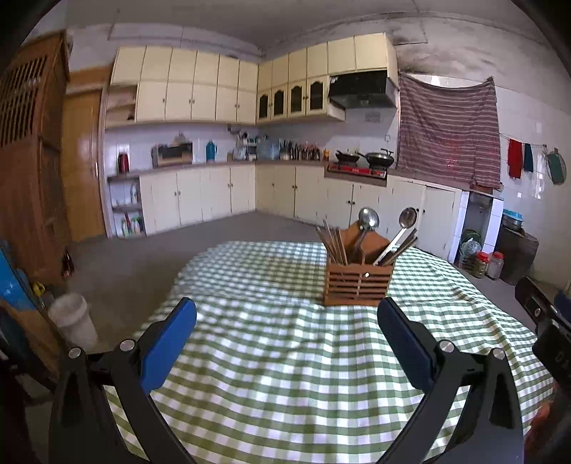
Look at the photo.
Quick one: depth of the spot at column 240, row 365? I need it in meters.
About 0.302 meters.
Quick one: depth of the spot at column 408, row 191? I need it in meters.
About 1.942 meters.
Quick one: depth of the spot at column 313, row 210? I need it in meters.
About 2.846 meters.
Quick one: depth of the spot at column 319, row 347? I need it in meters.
About 0.342 meters.
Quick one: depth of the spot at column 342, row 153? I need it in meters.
About 2.459 meters.
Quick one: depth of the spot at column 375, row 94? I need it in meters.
About 1.849 meters.
